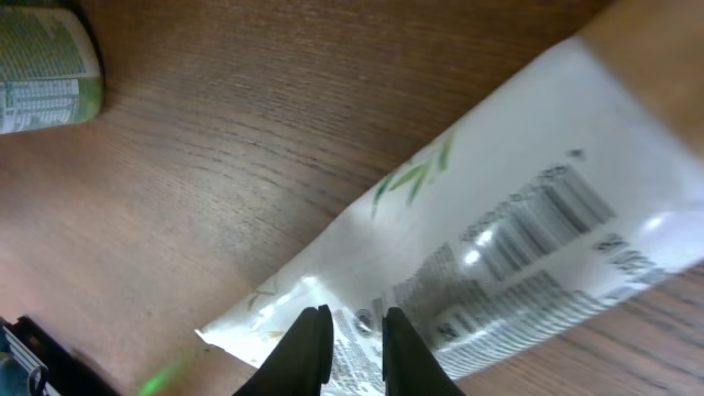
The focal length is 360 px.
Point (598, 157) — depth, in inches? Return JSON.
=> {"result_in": 3.4}
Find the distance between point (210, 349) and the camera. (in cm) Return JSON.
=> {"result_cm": 23.9}
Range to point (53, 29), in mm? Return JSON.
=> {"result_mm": 178}
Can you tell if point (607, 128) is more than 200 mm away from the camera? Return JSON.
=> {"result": false}
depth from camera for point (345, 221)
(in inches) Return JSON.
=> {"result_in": 5.2}
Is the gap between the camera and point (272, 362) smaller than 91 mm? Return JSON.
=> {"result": true}
